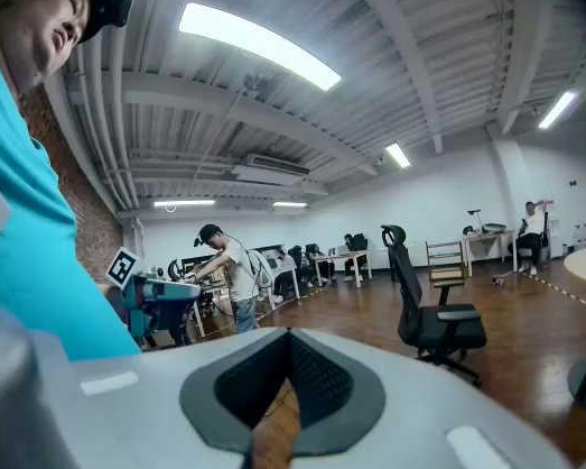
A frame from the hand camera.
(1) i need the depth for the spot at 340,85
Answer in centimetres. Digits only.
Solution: 189.1
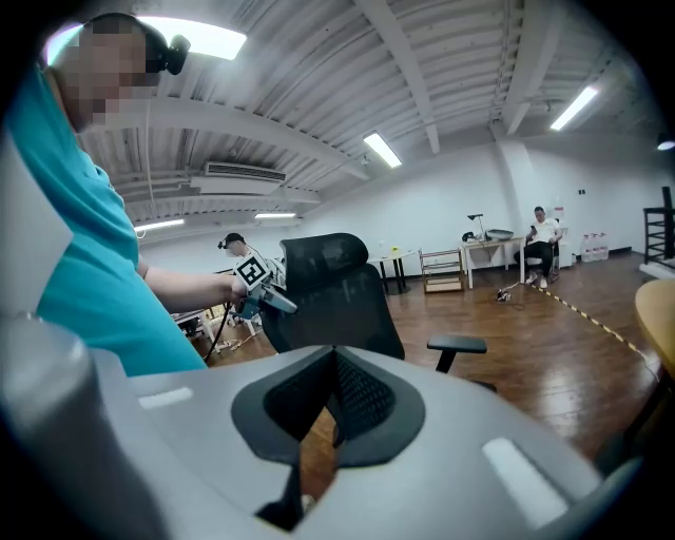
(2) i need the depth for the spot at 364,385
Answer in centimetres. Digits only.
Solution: 7.4
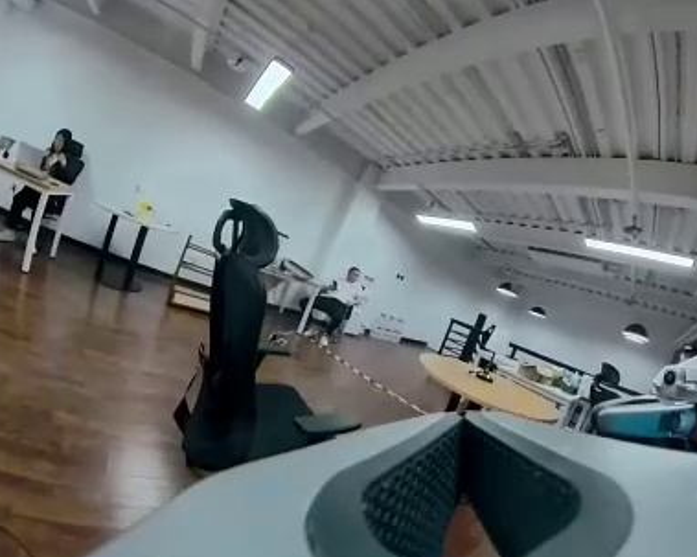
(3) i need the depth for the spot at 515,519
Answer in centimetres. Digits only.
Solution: 5.5
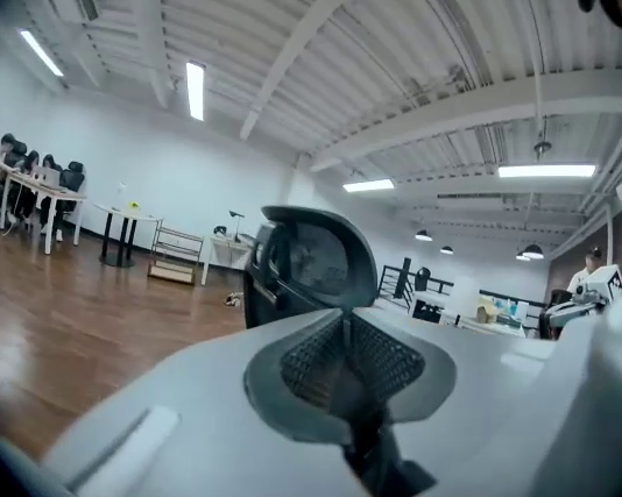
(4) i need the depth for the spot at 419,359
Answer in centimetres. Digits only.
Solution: 5.6
